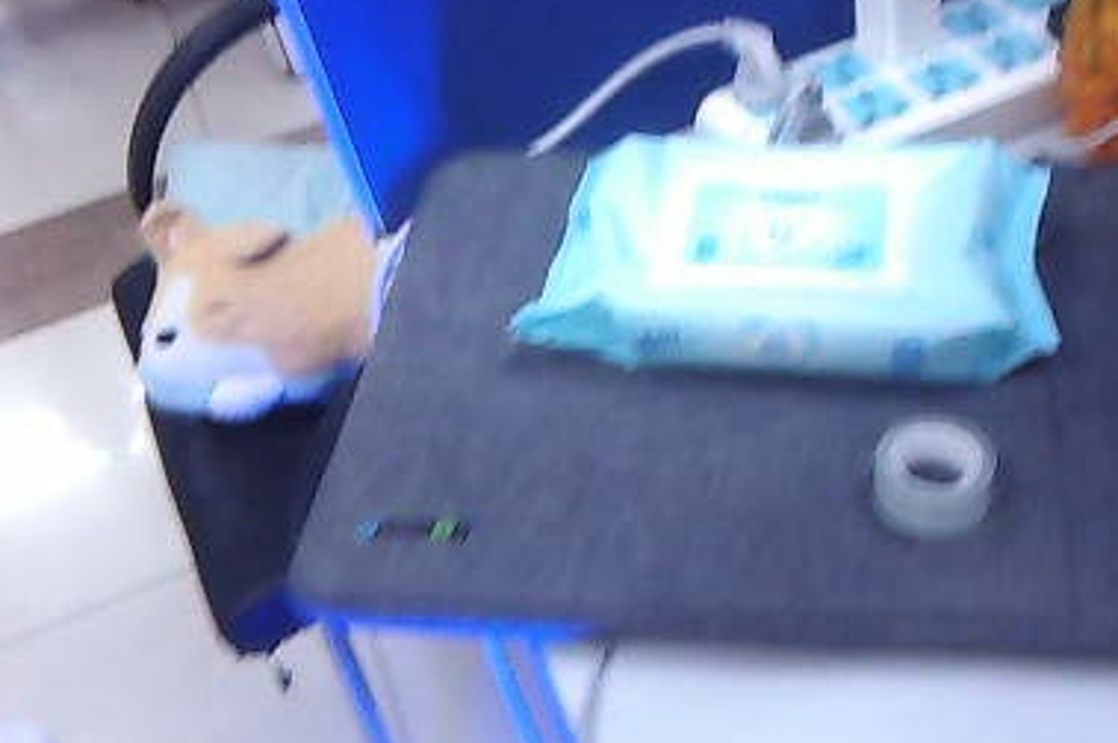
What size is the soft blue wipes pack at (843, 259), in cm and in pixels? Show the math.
Real size ≈ 21.5 cm
Edge pixels: (560, 254), (1035, 263)
Apparent size = √((1035 − 560)² + (263 − 254)²) = 475 px
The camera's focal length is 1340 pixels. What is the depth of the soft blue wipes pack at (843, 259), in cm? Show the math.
Distance from the camera = focal length × real size ÷ apparent size = 1340 × 21.5 ÷ 475 = 60.7 cm
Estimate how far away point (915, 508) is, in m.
0.526
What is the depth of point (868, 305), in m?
0.572
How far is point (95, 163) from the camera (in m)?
2.395
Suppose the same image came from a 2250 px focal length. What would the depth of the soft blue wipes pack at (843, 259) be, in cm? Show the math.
Distance from the camera = focal length × real size ÷ apparent size = 2250 × 21.5 ÷ 475 = 101.8 cm
